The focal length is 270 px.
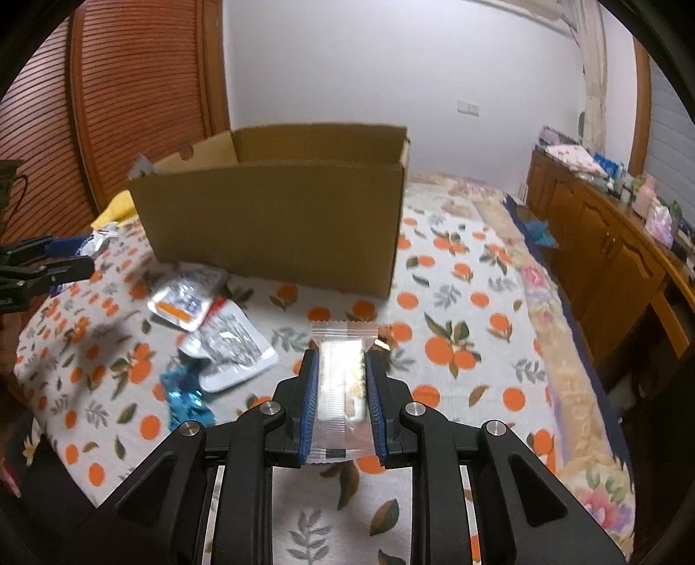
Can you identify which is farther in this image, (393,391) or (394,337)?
(394,337)

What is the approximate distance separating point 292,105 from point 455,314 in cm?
215.9

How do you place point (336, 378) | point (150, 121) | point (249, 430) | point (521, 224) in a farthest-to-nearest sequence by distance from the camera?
point (521, 224) → point (150, 121) → point (336, 378) → point (249, 430)

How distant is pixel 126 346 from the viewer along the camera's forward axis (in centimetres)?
19.5

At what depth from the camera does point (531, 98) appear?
1222mm

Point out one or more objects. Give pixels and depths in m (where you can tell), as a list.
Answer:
- clear-wrapped snack bar [341, 378]
- blue foil candy [185, 391]: 0.152 m
- clear white packet [234, 347]
- silver packet [185, 299]: 0.230 m
- wooden cabinet [608, 252]
- flowered quilt [577, 383]

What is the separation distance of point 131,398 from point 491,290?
0.35 metres

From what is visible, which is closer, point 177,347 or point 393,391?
point 393,391

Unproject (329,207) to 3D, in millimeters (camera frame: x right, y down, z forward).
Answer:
(-8, -59, 192)

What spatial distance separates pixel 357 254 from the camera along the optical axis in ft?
0.71

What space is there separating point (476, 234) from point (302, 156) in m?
0.29

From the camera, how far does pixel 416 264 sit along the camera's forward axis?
28.3cm

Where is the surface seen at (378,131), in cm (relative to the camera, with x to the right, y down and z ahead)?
(5.5, -22.7, 33.9)

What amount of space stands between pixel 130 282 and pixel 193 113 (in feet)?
3.68

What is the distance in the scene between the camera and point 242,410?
0.534 ft

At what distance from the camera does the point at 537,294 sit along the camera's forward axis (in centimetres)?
62.6

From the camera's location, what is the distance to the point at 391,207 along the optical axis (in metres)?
0.18

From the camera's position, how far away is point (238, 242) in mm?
239
